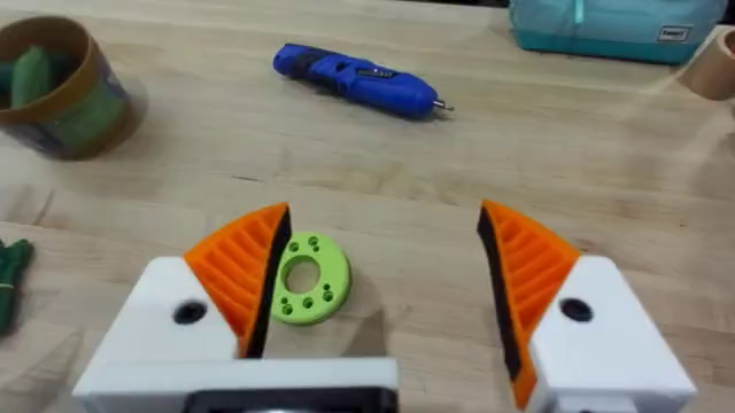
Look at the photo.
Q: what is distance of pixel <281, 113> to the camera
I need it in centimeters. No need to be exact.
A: Pixel <281, 113> sits about 47 centimeters away.
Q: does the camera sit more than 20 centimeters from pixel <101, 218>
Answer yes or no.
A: Yes.
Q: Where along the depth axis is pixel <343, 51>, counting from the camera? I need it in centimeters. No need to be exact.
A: Close to 48 centimeters.
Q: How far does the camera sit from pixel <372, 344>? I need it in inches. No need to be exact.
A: It's 17 inches away.
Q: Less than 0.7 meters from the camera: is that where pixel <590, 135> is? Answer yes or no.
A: Yes.
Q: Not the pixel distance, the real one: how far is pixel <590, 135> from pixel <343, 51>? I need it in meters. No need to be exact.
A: Approximately 0.30 meters.
